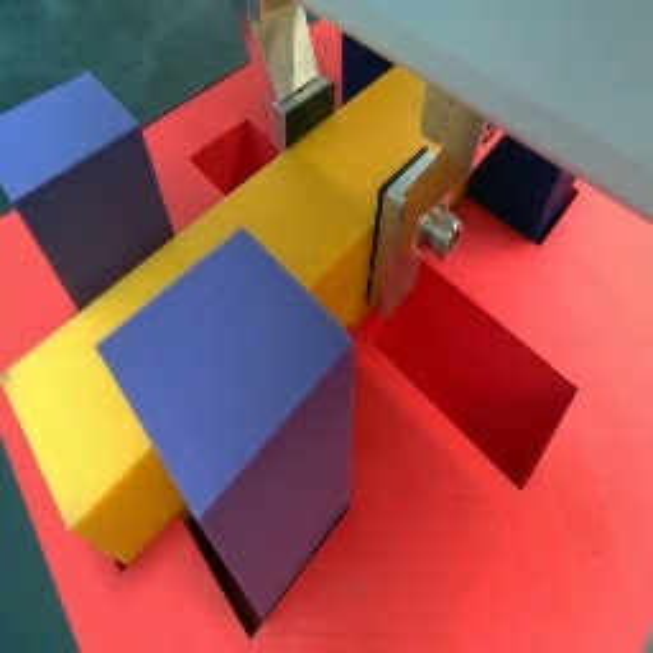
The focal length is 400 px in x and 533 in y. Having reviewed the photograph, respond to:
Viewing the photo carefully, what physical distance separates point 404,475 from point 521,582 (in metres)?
0.033

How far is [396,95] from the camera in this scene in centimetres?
14.6

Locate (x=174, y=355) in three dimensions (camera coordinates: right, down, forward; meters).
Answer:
(-0.022, 0.003, 0.062)

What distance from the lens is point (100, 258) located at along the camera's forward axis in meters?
0.107

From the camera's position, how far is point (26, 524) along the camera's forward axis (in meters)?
0.161

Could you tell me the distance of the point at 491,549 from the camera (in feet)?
0.324

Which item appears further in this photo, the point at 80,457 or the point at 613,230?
the point at 613,230

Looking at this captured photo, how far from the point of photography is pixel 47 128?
0.098m

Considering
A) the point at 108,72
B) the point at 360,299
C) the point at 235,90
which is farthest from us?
the point at 108,72

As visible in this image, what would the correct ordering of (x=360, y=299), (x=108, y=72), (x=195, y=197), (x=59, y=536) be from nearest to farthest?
(x=59, y=536) < (x=360, y=299) < (x=195, y=197) < (x=108, y=72)

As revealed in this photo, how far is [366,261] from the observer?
0.401ft

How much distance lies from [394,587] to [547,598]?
1.41 inches

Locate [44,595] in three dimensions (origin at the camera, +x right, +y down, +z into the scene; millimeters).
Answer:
(-102, 75, 148)

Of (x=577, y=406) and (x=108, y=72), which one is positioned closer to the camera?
(x=577, y=406)

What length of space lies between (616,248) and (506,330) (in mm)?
54

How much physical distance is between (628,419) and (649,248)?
6.0 cm

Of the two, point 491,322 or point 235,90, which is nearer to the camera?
point 491,322

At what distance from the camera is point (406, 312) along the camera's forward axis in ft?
0.537

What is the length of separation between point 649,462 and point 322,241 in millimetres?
99

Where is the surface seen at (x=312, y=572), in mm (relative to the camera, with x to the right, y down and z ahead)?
(-2, 45, 98)

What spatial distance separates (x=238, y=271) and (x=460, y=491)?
0.246ft

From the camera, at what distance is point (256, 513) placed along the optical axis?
0.061 metres

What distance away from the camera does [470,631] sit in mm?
91
